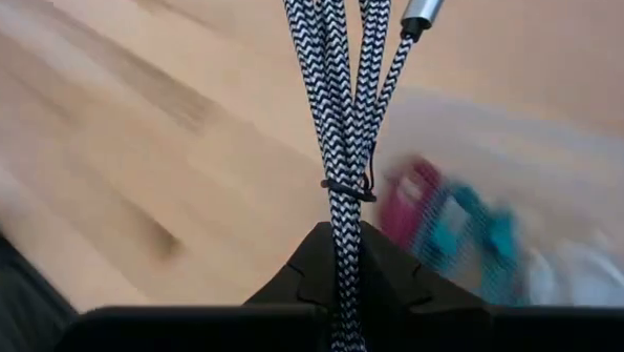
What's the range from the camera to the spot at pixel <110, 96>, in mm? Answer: About 274 millimetres
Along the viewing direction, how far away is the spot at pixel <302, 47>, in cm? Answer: About 9.1 centimetres
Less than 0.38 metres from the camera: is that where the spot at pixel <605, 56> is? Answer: Yes
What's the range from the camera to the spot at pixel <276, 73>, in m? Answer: About 0.234 metres
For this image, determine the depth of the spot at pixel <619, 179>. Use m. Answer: About 0.172 metres
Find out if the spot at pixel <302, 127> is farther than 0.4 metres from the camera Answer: No
